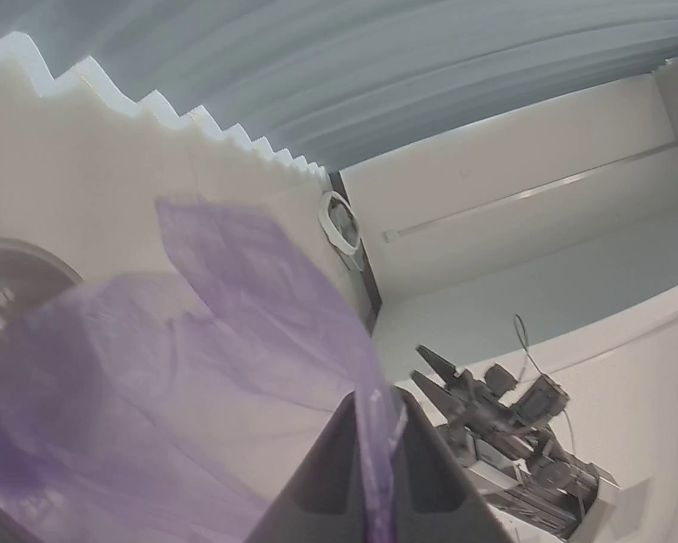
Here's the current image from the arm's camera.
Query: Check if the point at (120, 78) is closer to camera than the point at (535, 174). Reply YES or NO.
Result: YES
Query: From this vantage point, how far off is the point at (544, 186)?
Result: 185 cm
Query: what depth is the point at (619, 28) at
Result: 69 cm
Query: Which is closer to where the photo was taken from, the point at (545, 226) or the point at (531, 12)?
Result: The point at (531, 12)
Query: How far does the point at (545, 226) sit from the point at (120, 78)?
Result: 243 cm
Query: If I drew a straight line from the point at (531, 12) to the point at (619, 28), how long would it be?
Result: 55 cm
